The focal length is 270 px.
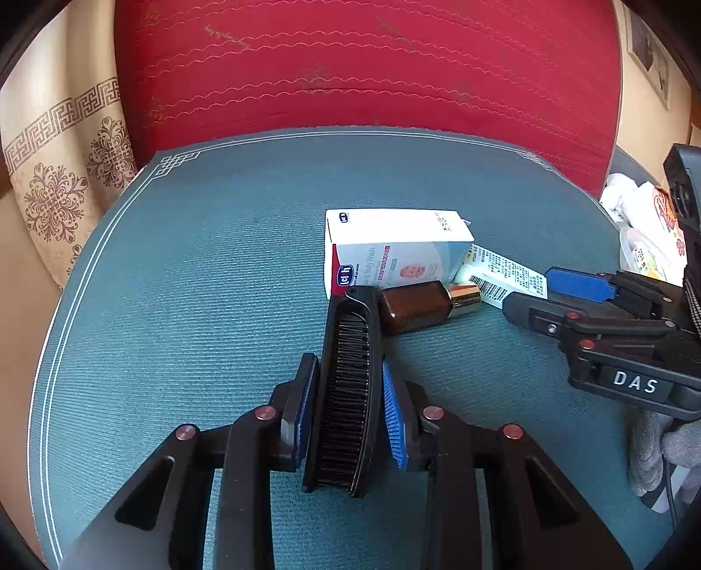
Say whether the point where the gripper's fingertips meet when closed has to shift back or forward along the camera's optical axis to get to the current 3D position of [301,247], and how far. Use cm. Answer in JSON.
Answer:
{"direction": "forward", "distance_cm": 5.0}

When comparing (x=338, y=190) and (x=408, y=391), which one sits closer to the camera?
(x=408, y=391)

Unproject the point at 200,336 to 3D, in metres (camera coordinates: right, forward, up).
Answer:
(-0.081, 0.132, -0.023)

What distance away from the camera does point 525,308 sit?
120 mm

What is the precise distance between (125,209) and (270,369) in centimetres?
27.5

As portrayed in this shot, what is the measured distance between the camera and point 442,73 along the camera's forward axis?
38.8 centimetres

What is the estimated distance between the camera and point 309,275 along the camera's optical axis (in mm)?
164

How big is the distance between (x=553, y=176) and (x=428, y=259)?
1.513 feet

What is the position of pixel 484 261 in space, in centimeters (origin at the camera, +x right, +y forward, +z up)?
(8.4, 14.7, 2.0)

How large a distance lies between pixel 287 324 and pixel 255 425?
7.5 cm

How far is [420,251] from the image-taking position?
0.414 ft

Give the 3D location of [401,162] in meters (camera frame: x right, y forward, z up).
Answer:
(0.067, 0.289, 0.157)

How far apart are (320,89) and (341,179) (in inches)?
11.41

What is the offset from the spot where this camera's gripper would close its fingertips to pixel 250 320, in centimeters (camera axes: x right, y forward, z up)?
(-5.2, 1.0, 2.0)

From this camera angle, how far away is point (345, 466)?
0.265 feet

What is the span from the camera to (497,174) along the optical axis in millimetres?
301

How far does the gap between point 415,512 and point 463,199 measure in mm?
261

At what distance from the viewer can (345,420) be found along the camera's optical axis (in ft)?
0.301

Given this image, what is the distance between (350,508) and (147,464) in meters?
0.079

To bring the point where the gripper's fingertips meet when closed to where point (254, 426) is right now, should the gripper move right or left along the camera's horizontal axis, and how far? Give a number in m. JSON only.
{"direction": "left", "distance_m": 0.026}

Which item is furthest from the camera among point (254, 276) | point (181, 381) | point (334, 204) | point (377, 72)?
point (377, 72)

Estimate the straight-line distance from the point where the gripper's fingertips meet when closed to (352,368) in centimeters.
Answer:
2.4

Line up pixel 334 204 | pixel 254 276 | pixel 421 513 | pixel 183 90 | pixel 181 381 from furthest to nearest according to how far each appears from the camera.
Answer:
pixel 183 90, pixel 334 204, pixel 254 276, pixel 181 381, pixel 421 513

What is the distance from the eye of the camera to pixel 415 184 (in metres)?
0.252

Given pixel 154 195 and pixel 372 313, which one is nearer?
pixel 372 313

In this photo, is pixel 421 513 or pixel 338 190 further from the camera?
pixel 338 190

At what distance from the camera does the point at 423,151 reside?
1.061 ft
